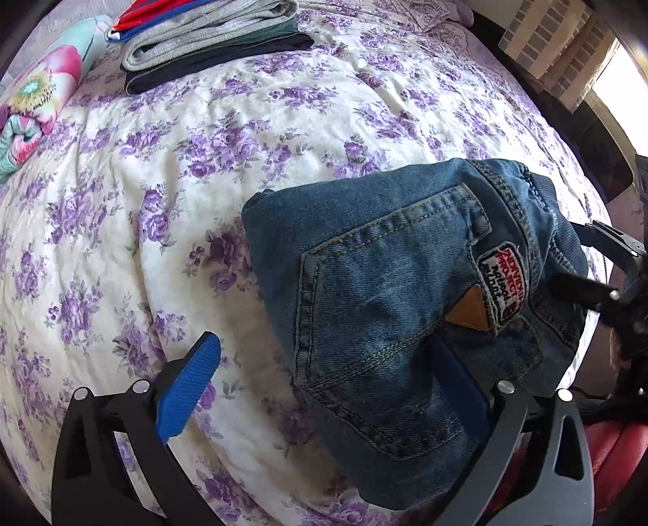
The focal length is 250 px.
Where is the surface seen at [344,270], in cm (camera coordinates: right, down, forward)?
(0.9, 0.2, 9.7)

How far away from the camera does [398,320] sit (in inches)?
3.80

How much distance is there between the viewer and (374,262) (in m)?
0.098

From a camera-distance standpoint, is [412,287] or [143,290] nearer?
[412,287]

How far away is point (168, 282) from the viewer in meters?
0.132

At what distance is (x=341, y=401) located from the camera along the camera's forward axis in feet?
0.314

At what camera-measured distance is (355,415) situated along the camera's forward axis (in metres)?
0.095

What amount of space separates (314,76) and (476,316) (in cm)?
27.9

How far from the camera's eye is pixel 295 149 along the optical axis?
0.176m

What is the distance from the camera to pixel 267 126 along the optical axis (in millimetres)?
181

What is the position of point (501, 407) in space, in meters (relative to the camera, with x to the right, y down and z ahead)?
(0.059, 0.047, 0.056)

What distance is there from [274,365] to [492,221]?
13.9cm

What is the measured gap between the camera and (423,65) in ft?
0.968

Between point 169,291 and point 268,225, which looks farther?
point 169,291

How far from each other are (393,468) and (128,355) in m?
0.163

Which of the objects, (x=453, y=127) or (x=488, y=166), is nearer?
(x=488, y=166)

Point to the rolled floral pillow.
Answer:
[37, 101]

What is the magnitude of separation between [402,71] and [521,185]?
0.283 metres
